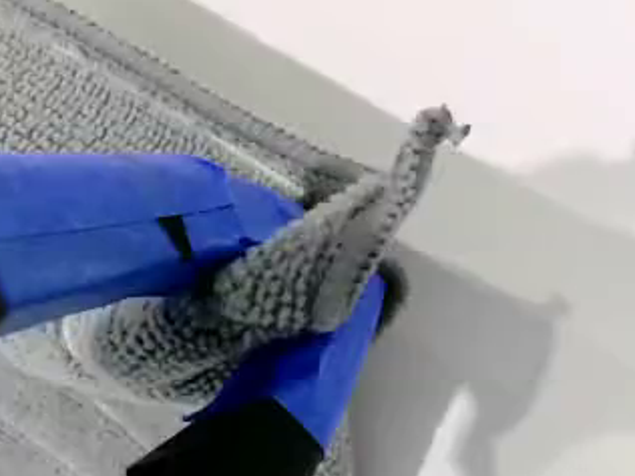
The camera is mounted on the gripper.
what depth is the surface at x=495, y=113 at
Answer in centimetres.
Its depth is about 16.0 cm.
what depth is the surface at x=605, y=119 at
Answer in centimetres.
Its depth is about 15.4 cm.
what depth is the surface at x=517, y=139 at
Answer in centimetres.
Its depth is about 16.0 cm.
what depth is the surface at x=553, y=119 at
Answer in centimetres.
Its depth is about 15.7 cm.
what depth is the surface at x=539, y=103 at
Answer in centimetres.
Its depth is about 15.7 cm.
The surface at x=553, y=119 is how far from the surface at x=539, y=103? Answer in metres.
It comes to 0.004 m.
